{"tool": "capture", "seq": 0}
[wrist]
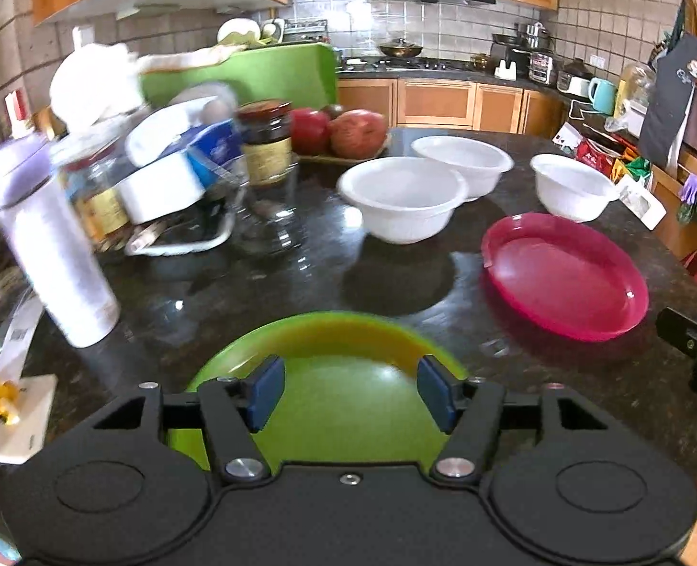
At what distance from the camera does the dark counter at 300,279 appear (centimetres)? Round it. Estimated at 33 cm.
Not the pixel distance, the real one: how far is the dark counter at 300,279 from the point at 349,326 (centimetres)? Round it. Best guess: 10 cm.
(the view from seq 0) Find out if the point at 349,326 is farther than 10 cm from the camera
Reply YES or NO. YES
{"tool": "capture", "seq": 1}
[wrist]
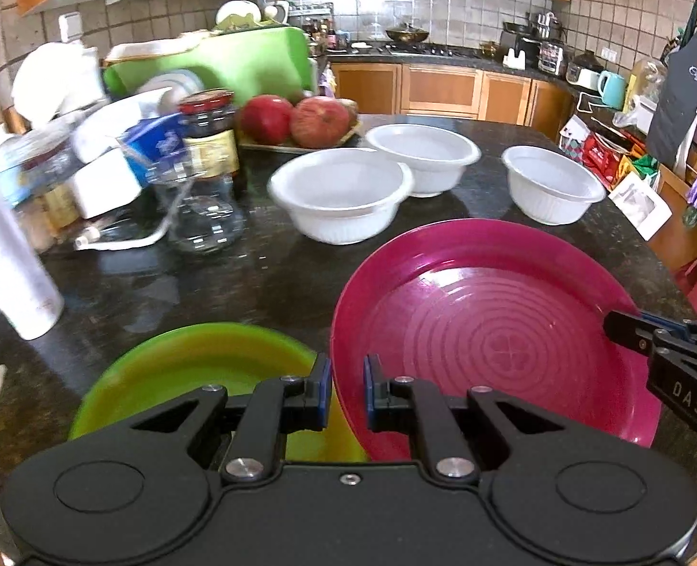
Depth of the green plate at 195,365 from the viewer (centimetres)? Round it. It's 23 cm away.
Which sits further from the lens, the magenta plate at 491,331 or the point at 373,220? The point at 373,220 lies farther out.
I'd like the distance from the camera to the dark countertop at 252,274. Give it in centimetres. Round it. Close to 31 cm.
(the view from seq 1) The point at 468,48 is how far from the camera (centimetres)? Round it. 240 cm, roughly.
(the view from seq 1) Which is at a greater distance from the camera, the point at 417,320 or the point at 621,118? I'd go with the point at 621,118.
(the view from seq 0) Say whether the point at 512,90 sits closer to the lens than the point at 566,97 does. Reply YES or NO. NO
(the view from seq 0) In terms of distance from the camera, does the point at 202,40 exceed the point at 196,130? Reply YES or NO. YES
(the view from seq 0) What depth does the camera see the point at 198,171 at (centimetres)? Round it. About 33 cm from the camera.
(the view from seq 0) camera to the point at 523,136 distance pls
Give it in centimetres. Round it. 65 cm from the camera.
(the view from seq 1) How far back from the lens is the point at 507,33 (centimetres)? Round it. 218 cm.
